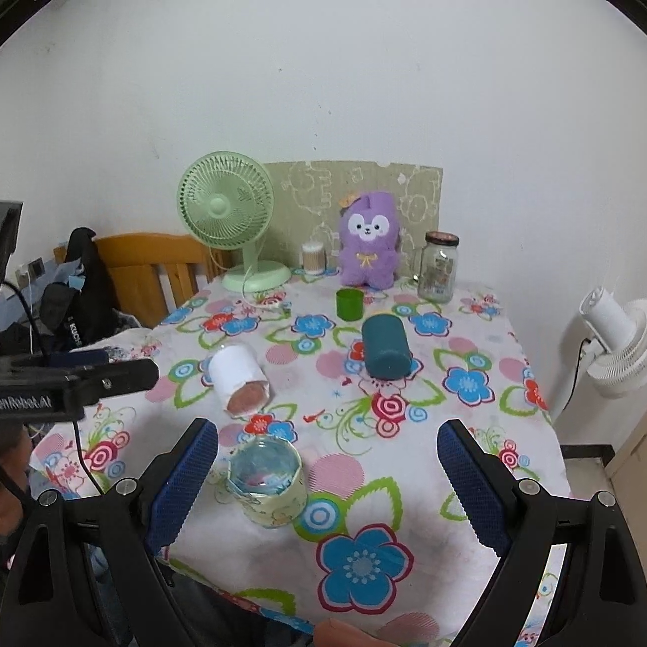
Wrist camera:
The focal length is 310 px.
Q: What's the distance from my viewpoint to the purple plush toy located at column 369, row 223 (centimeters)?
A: 63.5 cm
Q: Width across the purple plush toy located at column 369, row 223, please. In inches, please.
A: 5.0 in
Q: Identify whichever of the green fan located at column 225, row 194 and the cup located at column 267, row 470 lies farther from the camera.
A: the green fan
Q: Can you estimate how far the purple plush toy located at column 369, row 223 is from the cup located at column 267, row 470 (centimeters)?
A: 56.0 cm
